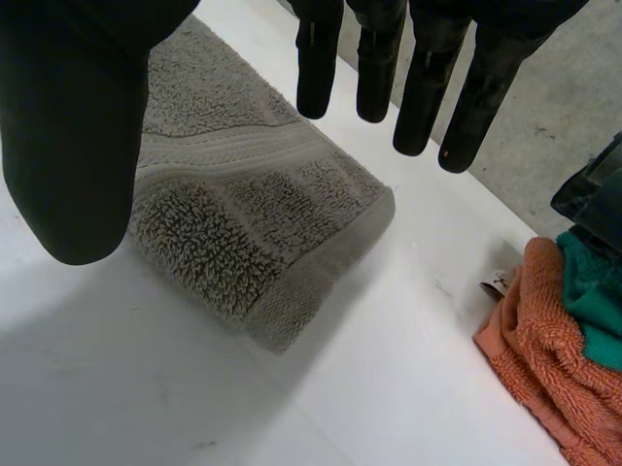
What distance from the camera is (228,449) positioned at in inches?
4.55

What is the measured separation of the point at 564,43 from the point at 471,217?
287 millimetres

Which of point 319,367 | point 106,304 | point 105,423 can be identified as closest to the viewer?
point 105,423

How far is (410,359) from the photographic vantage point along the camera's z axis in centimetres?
19.4

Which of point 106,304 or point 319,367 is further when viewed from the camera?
point 319,367

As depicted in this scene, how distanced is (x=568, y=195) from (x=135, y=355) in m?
0.352

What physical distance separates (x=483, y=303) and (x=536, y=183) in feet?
1.204

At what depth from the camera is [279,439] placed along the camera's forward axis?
4.99 inches

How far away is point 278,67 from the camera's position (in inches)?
15.26

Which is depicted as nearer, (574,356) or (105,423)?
(105,423)

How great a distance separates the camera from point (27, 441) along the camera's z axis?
9.1 cm

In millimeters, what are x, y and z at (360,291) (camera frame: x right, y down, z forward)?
(28, 34, 209)

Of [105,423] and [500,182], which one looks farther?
[500,182]

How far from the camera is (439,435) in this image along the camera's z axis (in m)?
0.170

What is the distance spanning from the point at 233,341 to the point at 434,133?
54.8 cm

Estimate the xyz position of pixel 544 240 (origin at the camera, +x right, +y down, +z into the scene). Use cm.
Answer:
(21.8, 1.0, 34.9)

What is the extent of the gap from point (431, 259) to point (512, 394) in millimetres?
102

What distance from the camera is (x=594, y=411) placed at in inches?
7.70

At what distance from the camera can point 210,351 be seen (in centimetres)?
13.4

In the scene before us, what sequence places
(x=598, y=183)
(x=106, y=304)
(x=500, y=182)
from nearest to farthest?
(x=106, y=304)
(x=598, y=183)
(x=500, y=182)

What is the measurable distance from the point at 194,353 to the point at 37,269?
0.185 ft

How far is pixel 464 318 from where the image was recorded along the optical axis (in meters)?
0.252

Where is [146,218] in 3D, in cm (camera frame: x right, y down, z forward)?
(-5.7, -0.4, 13.6)
